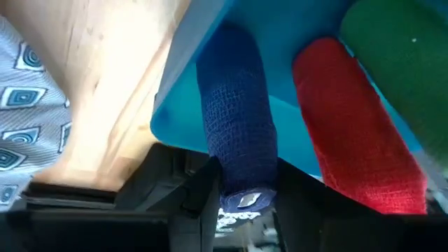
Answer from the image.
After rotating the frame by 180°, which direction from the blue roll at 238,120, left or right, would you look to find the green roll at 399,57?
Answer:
Left.
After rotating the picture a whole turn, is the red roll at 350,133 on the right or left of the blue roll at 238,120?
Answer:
Right.
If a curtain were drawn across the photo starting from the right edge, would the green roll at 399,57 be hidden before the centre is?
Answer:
Yes.
